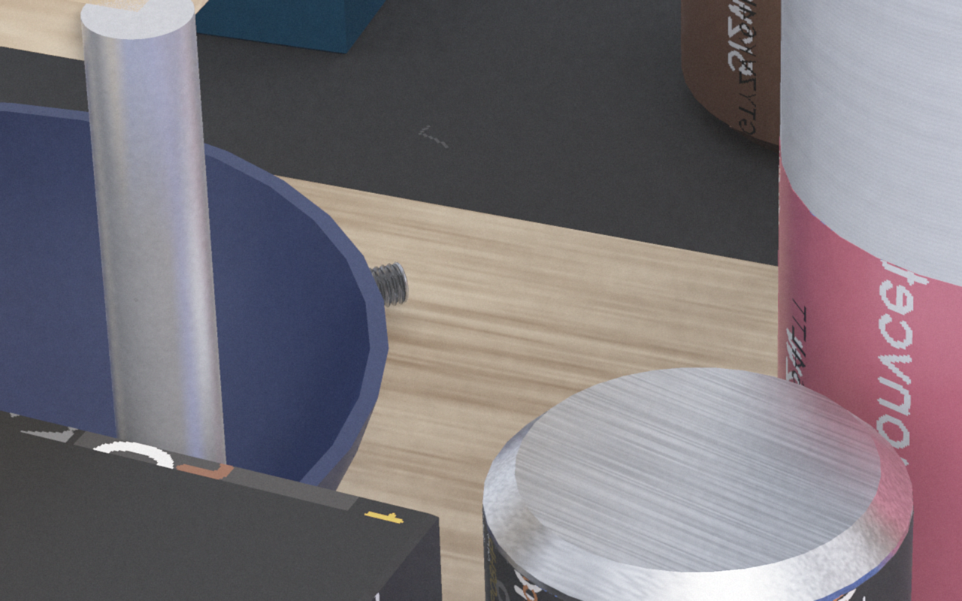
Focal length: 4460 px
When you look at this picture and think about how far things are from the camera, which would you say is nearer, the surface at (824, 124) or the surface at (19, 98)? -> That's the surface at (824, 124).
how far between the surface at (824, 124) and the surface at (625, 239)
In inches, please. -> Approximately 11.0 inches.
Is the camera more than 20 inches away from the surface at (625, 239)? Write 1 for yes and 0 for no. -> 1
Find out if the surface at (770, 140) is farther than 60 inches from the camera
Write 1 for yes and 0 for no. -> 0
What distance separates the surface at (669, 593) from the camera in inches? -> Roughly 20.8 inches.
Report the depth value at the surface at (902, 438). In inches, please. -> 22.4 inches.
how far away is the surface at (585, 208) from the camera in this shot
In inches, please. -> Roughly 33.9 inches from the viewpoint.
